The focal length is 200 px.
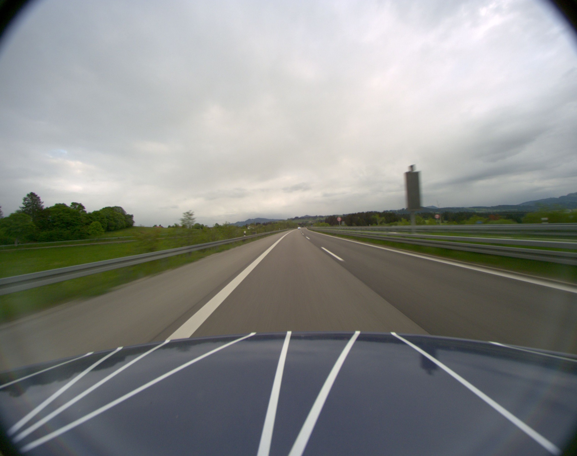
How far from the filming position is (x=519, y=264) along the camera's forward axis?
6.23m

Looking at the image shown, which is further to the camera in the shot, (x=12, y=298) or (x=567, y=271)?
(x=567, y=271)

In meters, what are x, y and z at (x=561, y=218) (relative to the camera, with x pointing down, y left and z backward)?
(-1.27, -29.71, -22.10)

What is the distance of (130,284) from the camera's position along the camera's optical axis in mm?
6450

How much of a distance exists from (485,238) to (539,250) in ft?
11.8

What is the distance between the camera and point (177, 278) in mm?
7110

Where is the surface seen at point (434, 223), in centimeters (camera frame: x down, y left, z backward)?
(-150, -3161, -4422)

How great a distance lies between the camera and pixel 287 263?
9.47 m

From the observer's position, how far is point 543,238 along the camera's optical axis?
795cm

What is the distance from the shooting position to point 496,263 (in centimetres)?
667

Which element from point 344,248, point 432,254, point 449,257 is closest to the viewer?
point 449,257

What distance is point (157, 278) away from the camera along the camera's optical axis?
7.26 metres

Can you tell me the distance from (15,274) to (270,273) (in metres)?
121

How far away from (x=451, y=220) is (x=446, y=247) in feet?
139

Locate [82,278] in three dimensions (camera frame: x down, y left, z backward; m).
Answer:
(1.23, 5.27, -5.16)

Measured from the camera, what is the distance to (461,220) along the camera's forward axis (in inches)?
1582

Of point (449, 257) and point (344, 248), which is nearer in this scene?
point (449, 257)

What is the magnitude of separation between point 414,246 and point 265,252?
909cm

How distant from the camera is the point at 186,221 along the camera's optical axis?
23.3 meters

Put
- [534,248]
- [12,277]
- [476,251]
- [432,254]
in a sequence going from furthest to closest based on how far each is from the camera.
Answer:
1. [12,277]
2. [432,254]
3. [476,251]
4. [534,248]

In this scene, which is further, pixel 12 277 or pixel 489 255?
pixel 12 277

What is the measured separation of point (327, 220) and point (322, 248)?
2392 centimetres

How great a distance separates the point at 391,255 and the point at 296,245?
29.9 ft
